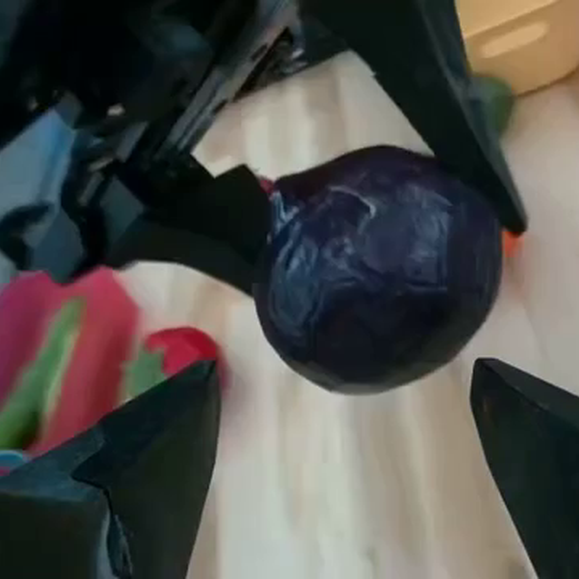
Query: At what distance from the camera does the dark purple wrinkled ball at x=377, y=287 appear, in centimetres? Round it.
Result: 11cm
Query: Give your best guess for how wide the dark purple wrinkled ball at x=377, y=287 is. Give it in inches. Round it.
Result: 2in
